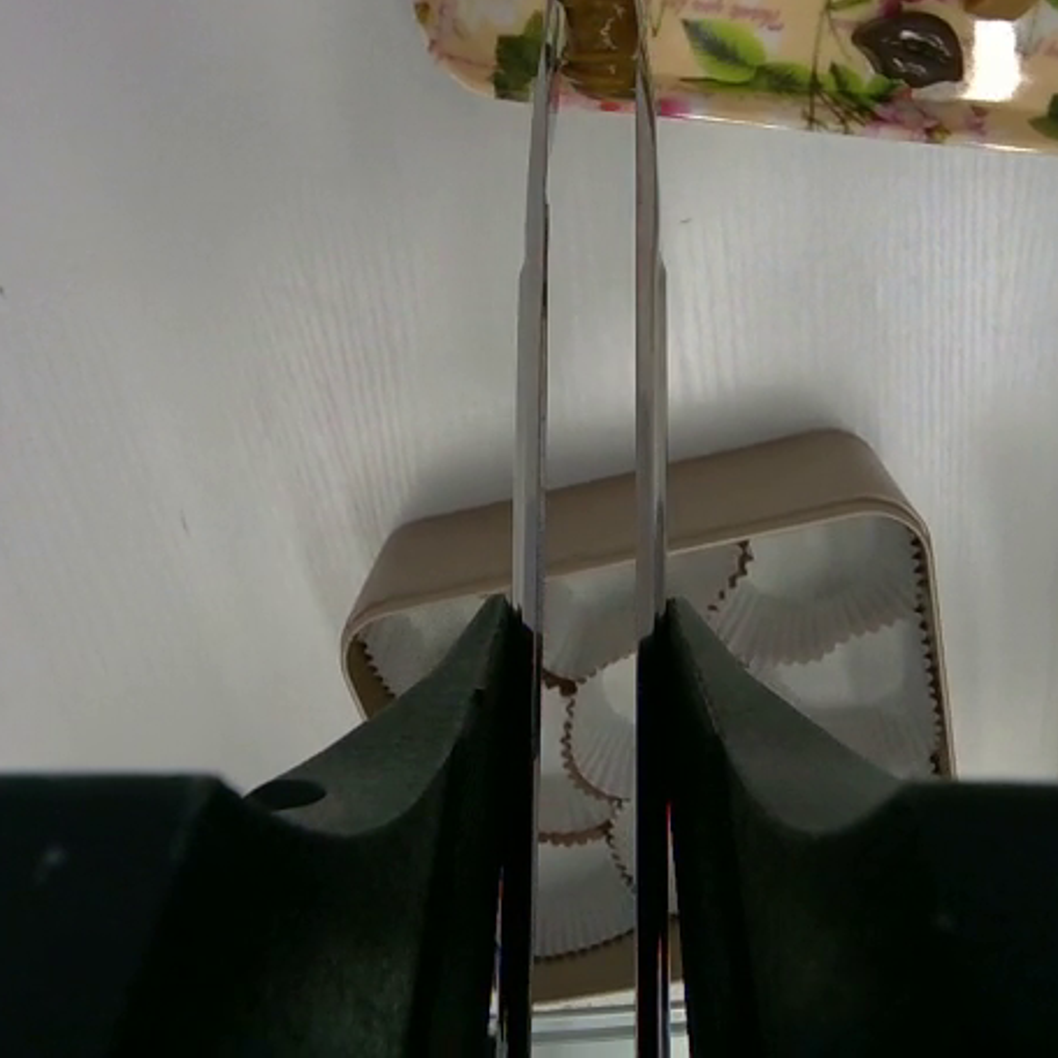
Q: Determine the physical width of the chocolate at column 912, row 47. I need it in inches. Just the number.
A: 0.9
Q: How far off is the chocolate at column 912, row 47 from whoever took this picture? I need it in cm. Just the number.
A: 25.1
